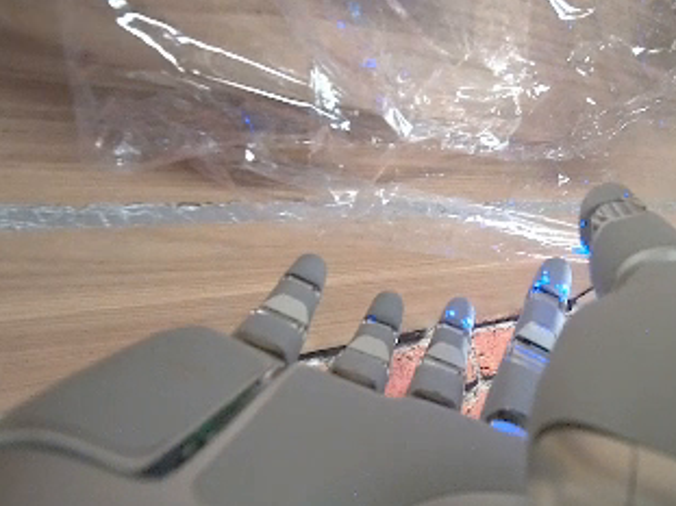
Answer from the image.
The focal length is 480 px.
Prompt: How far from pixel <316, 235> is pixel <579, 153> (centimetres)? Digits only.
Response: 16.5

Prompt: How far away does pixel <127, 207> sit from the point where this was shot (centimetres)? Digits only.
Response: 23.4

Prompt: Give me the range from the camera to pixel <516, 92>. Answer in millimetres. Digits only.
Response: 211

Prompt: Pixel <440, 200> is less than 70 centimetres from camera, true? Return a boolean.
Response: True

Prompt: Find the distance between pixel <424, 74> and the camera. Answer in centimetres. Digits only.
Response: 19.6

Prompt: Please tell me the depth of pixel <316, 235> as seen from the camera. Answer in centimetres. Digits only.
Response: 29.7

